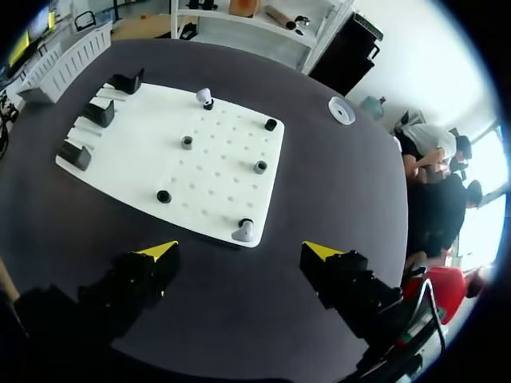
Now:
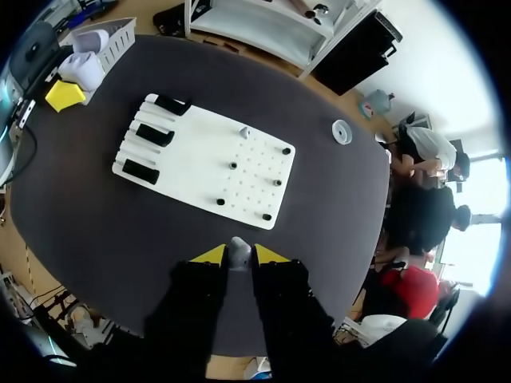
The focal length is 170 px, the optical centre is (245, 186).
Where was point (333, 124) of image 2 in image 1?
[329, 102]
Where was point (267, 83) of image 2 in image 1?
[242, 63]
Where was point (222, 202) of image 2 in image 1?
[166, 197]
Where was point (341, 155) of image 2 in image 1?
[347, 140]
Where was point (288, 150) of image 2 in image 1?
[273, 123]
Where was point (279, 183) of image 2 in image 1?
[263, 166]
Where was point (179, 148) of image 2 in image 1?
[122, 127]
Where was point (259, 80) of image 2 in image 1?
[233, 61]
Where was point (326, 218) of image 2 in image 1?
[344, 224]
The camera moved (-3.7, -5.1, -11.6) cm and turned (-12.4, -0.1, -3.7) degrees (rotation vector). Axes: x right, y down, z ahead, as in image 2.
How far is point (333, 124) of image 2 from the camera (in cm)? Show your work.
In image 1: (329, 102)
Lens distortion: too large to triangulate
Depth ≈ 34.6 cm
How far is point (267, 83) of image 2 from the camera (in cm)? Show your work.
In image 1: (242, 63)
Lens distortion: too large to triangulate
Depth ≈ 31.0 cm
